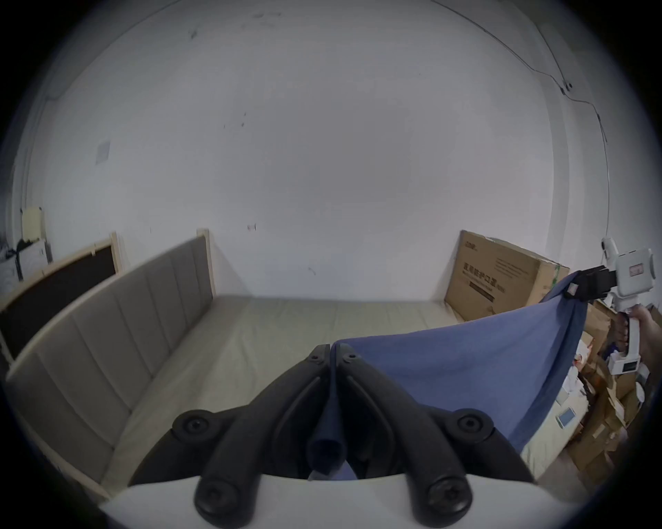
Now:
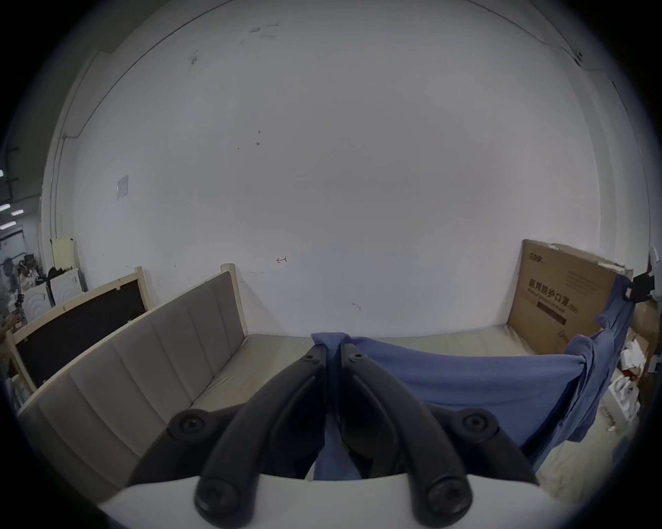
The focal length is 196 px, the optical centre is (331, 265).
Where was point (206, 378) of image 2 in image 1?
[182, 328]
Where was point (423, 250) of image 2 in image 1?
[370, 229]
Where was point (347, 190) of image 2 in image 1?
[313, 174]
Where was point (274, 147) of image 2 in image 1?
[257, 131]
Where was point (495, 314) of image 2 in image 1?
[433, 290]
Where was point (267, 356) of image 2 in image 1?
[234, 311]
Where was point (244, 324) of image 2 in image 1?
[213, 285]
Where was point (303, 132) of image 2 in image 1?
[283, 121]
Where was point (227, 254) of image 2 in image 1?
[203, 220]
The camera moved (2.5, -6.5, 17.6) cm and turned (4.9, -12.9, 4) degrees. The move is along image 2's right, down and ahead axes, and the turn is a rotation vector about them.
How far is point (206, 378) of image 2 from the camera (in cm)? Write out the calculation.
In image 1: (182, 328)
Lens distortion: too large to triangulate
Estimated depth ≈ 57.4 cm
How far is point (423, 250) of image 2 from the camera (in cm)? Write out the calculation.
In image 1: (370, 229)
Lens distortion: too large to triangulate
Estimated depth ≈ 78.7 cm
